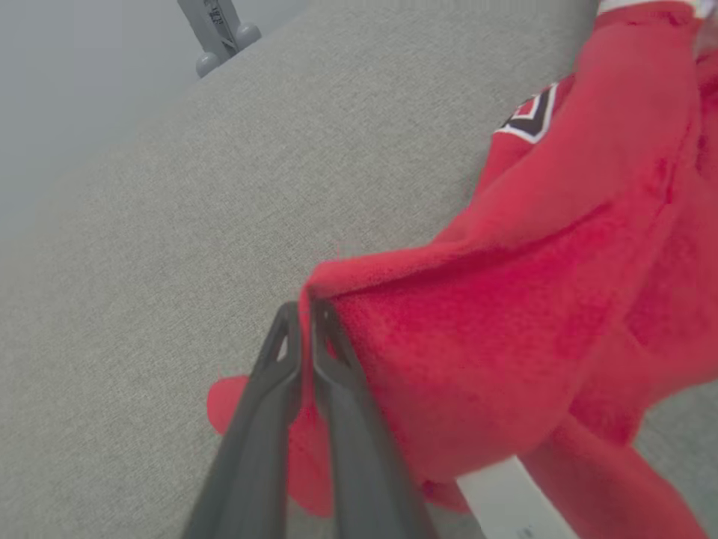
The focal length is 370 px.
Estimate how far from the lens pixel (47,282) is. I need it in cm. 22.4 cm
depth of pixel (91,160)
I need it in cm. 28.5 cm
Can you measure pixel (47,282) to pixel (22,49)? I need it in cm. 37.9 cm
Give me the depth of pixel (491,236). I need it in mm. 97 mm
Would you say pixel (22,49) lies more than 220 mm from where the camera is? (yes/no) Yes
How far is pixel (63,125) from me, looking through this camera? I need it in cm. 47.6 cm
